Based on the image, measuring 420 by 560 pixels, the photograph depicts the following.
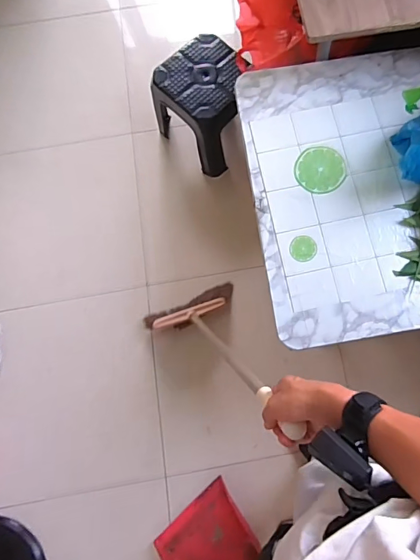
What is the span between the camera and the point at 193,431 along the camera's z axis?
1.35 meters

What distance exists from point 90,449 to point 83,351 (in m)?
0.32

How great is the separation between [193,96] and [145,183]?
381 mm

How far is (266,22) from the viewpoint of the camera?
1.13m

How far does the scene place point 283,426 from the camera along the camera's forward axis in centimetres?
56.9

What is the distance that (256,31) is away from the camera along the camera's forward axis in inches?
45.63

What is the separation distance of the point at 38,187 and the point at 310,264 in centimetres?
116.2

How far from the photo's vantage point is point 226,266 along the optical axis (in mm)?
1455

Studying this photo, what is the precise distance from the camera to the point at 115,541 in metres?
1.43

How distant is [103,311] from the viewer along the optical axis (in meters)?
1.58

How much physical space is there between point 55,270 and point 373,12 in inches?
49.25

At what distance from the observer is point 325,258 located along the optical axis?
2.856 feet

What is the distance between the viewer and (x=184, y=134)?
1.58 meters

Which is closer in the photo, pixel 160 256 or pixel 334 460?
pixel 334 460

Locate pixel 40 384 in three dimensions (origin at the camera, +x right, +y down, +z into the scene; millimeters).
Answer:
(-544, 342, 1536)

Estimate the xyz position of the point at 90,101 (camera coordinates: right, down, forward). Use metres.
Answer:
(-0.477, -0.740, 1.811)

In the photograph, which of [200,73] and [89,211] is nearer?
[200,73]

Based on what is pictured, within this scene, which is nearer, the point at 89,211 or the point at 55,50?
the point at 89,211

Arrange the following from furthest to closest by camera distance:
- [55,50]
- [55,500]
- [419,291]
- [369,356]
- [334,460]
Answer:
[55,50] > [55,500] > [369,356] > [419,291] > [334,460]

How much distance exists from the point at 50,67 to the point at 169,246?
3.107ft

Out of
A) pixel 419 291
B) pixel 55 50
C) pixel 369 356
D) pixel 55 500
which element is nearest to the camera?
pixel 419 291

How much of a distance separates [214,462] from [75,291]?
0.73 metres

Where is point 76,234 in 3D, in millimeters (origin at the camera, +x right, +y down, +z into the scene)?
(-447, -160, 1550)
